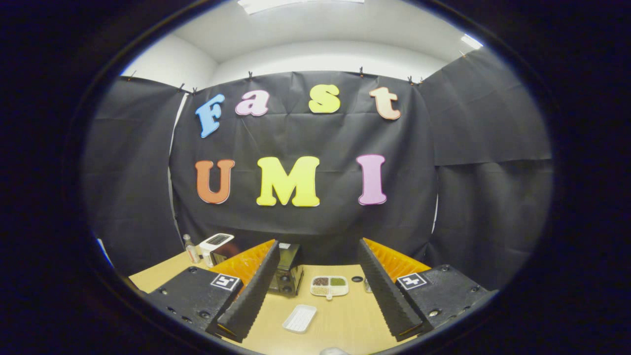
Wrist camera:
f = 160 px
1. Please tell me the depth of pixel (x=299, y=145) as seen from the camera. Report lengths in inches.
34.0 inches
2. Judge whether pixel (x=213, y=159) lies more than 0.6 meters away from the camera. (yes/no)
yes
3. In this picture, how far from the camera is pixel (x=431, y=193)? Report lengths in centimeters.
77.4 centimeters
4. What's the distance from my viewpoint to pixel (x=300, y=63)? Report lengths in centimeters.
87.1 centimeters
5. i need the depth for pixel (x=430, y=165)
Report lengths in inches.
31.1 inches
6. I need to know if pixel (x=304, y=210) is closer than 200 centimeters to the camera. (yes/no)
yes
